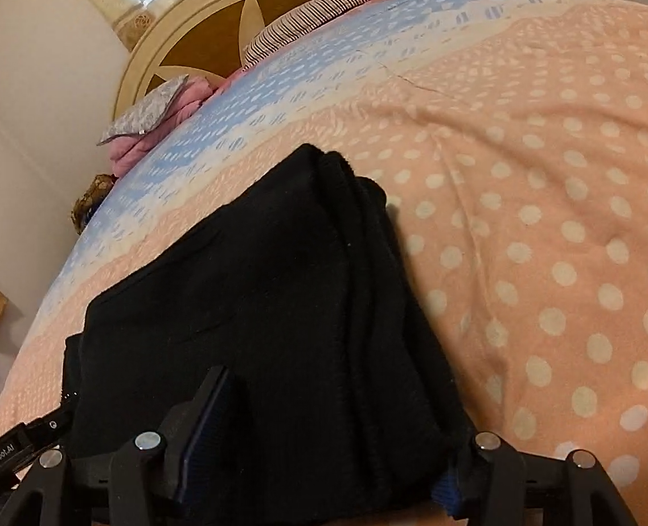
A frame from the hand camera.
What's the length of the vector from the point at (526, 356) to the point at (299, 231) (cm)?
9.4 cm

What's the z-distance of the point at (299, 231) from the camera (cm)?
13.7 cm

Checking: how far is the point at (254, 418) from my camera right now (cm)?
11.2 cm

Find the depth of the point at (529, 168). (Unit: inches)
5.1 in

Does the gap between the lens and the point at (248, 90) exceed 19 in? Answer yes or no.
yes

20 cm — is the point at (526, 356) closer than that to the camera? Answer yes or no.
yes

